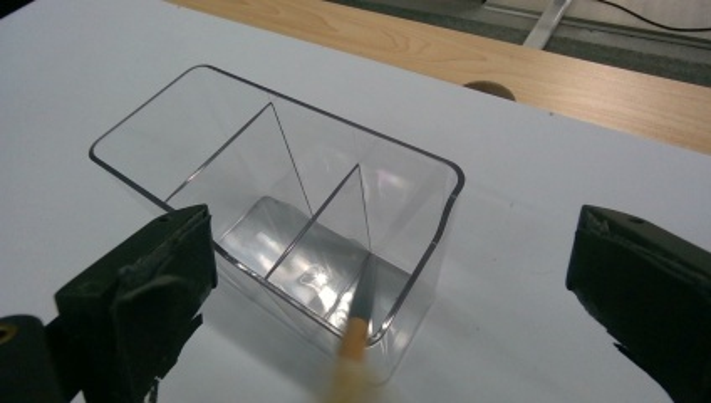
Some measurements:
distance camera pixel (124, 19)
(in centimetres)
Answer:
Close to 40.1 centimetres.
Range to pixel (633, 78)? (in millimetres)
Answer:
Approximately 300 millimetres.
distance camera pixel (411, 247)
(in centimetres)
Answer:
It's about 19.1 centimetres away.
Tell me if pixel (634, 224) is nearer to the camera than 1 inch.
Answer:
no
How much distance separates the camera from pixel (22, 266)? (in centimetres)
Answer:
Somewhere near 23.3 centimetres.
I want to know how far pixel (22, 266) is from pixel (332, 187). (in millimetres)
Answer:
216 millimetres
